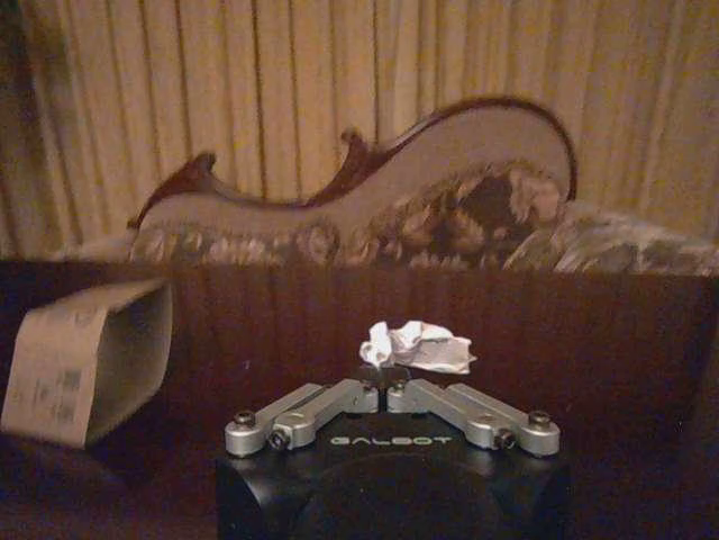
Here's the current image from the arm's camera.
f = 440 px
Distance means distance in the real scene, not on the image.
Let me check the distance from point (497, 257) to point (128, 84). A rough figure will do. It comes to 1.9m.
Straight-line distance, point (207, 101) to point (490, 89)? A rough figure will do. My estimate is 1.3m.
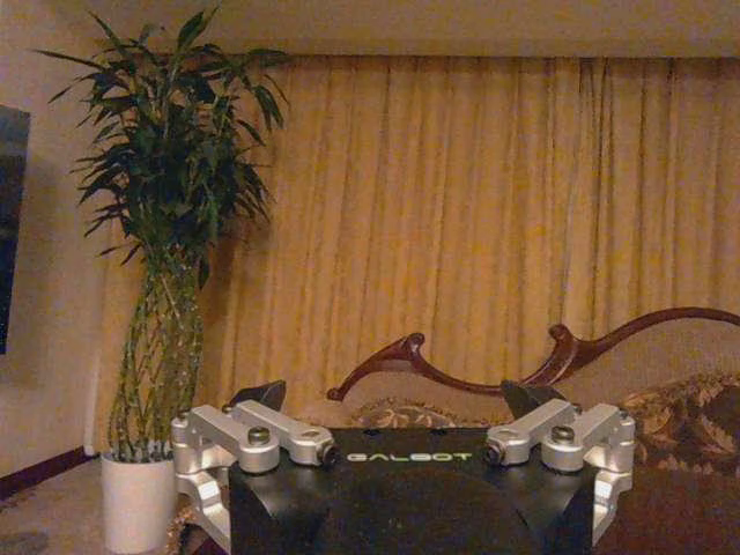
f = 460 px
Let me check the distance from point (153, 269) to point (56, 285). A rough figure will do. It comes to 0.9m.
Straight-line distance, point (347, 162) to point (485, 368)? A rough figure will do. My estimate is 1.3m.
